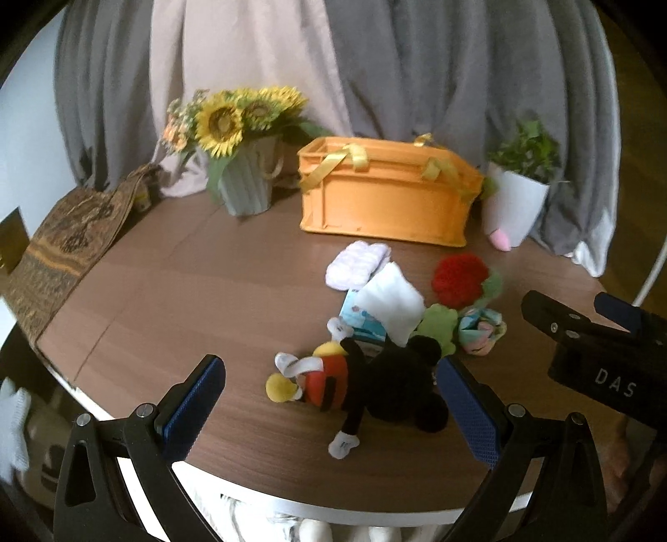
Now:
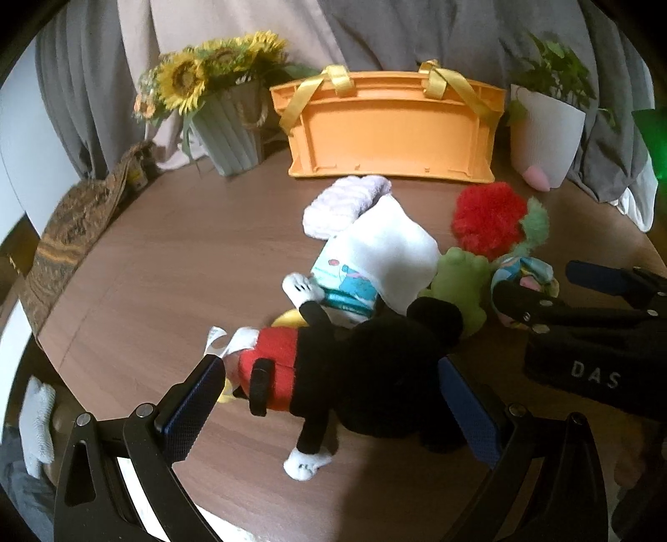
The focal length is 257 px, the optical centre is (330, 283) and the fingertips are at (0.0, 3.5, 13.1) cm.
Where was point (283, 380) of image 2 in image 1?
[340, 390]
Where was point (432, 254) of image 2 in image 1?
[420, 305]
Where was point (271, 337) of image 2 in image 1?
[331, 363]
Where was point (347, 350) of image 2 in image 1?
[376, 368]
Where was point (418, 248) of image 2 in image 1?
[411, 301]
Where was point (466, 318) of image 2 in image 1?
[443, 349]
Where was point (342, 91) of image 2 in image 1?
[359, 167]
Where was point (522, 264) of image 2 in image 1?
[481, 313]
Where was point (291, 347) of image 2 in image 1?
[343, 368]
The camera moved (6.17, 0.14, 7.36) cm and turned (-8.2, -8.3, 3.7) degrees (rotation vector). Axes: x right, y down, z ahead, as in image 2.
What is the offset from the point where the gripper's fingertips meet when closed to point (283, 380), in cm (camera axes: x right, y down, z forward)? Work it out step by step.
Match in image 1: (340, 390)
Lens distortion: small
Corrected for the turn = (340, 390) rotated by (8.2, 8.3, -3.7) degrees = (382, 348)
Parallax in x = 382 - 283 = 99 px
Pixels from centre = 382 - 330 = 52 px
Depth = (focal length * move right - pixels from centre * move ahead) / parallax = (257 * 6.17 - 52 * 7.36) / 99 = (1585.69 - 382.72) / 99 = 1202.97 / 99 = 12.2 cm
Right of the camera ~ -2.4 cm
Down from the camera ~ 4.9 cm
From the fingertips = (right, down, depth) - fingertips = (-2.4, 4.9, 12.2) - (0.0, 3.5, 13.1) = (-2.4, 1.4, -0.9) cm
Would closing now pinch that exact spot? maybe
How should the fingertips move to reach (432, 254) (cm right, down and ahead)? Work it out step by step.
Match in image 1: (420, 305)
Lens distortion: small
Corrected for the turn = (420, 305) rotated by (8.2, 8.3, -3.7) degrees = (464, 261)
Parallax in x = 464 - 432 = 32 px
Pixels from centre = 464 - 330 = 134 px
Depth = (focal length * move right - pixels from centre * move ahead) / parallax = (257 * 6.17 - 134 * 7.36) / 32 = (1585.69 - 986.24) / 32 = 599.45 / 32 = 18.7 cm
Right of the camera ~ 7.8 cm
Down from the camera ~ -2.3 cm
From the fingertips = (right, down, depth) - fingertips = (7.8, -2.3, 18.7) - (0.0, 3.5, 13.1) = (7.8, -5.8, 5.6) cm
Would closing now pinch that exact spot? no
